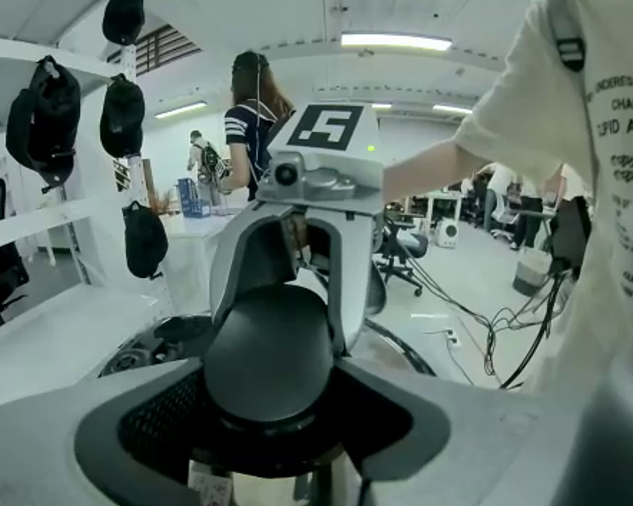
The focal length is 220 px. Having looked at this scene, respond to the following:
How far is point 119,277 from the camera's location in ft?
2.673

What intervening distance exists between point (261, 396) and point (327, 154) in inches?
6.00

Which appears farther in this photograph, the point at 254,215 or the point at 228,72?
the point at 228,72

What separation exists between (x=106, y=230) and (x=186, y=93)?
166.26 inches

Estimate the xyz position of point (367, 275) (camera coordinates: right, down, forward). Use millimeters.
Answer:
(30, 13, 127)

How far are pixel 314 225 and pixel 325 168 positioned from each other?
0.153ft

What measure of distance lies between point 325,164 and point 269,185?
1.83 inches

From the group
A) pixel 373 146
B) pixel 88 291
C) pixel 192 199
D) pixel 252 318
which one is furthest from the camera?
pixel 192 199

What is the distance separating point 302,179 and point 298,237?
47mm

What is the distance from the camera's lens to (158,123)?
3560 mm

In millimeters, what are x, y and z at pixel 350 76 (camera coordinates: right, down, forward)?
(801, -3390, 3593)

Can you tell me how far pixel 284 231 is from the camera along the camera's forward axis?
0.538ft

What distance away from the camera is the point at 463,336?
145.0 cm

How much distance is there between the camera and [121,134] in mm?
414

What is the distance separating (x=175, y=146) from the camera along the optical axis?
3757 mm

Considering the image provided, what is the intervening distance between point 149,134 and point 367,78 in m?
4.840

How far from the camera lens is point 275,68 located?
9.654ft

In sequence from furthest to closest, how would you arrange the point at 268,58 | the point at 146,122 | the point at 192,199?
the point at 146,122 → the point at 268,58 → the point at 192,199

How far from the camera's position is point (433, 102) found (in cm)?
436.5

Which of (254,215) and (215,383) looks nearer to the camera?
(215,383)

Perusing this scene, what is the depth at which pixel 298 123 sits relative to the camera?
0.164 meters

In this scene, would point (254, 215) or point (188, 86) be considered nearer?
point (254, 215)

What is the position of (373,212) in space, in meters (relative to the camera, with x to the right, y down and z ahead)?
(0.040, -0.028, 0.152)
